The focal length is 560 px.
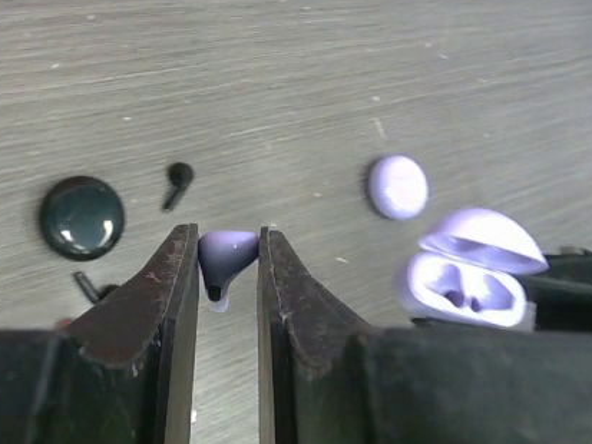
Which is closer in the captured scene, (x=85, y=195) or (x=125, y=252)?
(x=85, y=195)

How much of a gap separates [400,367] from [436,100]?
1.592 ft

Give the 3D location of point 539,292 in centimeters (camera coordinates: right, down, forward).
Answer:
(10.0, 2.9, 24.8)

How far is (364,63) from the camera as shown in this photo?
456 mm

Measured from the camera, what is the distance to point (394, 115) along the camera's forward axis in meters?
0.465

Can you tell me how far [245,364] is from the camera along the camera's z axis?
365 mm

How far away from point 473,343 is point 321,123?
1.298ft

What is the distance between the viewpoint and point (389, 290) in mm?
436

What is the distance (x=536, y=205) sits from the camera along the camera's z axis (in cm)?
54.2

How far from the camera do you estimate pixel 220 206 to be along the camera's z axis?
370 millimetres

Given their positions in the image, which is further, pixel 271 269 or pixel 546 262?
pixel 546 262

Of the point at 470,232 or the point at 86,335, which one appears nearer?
the point at 86,335

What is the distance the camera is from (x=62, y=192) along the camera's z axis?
29.9 centimetres

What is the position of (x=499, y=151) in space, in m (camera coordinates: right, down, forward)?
(0.182, -0.065, 0.527)

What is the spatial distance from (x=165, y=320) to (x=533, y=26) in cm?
60.4

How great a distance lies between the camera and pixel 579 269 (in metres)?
0.235

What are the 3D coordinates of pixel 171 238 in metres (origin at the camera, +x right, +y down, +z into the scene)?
(-0.030, 0.004, 0.132)

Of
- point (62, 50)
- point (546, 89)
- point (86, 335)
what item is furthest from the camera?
point (546, 89)

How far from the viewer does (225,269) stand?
13.6cm

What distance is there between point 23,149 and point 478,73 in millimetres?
403

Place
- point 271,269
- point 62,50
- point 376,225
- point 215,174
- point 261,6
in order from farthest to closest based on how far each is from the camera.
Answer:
point 376,225 > point 261,6 > point 215,174 > point 62,50 > point 271,269

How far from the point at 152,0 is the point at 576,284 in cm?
29.9

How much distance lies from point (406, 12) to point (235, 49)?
18.1cm
